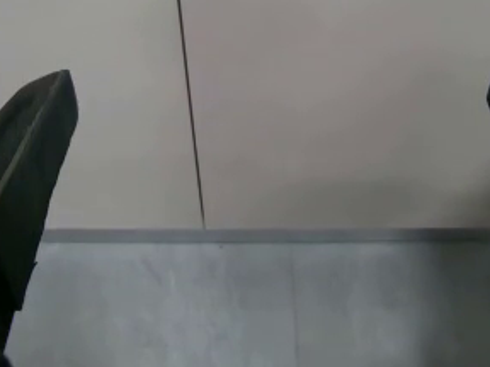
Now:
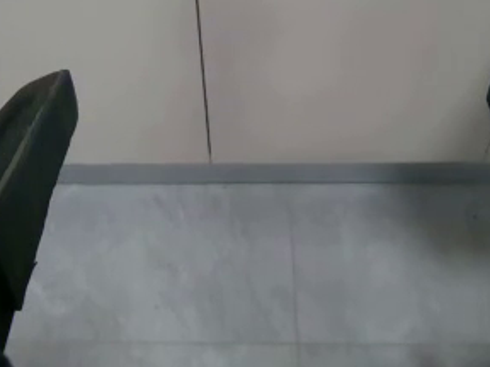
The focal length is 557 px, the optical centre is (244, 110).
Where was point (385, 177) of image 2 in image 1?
[401, 236]
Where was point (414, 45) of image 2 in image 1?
[436, 108]
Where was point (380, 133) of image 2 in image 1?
[394, 197]
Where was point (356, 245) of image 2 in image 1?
[366, 315]
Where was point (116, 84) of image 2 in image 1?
[96, 148]
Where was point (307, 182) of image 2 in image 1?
[311, 239]
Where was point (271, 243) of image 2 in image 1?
[271, 313]
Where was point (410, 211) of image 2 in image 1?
[426, 274]
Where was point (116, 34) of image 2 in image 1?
[93, 98]
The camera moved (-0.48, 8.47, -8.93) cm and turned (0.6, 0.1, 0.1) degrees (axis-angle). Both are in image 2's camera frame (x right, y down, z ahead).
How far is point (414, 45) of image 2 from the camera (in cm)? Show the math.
In image 1: (436, 108)
Lens distortion: small
Corrected for the turn = (436, 108) rotated by (-0.6, -0.1, -0.1) degrees = (435, 113)
Parallax in y = 113 − 45 = 68 px
Pixels from centre = 113 − 110 = 3 px
Depth = (focal length × move down − pixels from centre × move ahead) ÷ parallax = (557 × 8.47 − 3 × (-8.93)) ÷ 68 = (4717.79 − (-26.79)) ÷ 68 = 4744.58 ÷ 68 = 69.8 cm
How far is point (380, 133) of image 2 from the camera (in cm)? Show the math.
In image 1: (394, 197)
Lens distortion: small
Corrected for the turn = (394, 197) rotated by (-0.6, -0.1, -0.1) degrees = (393, 203)
Parallax in y = 203 − 133 = 70 px
Pixels from centre = 203 − 110 = 93 px
Depth = (focal length × move down − pixels from centre × move ahead) ÷ parallax = (557 × 8.47 − 93 × (-8.93)) ÷ 70 = (4717.79 − (-830.49)) ÷ 70 = 5548.28 ÷ 70 = 79.3 cm
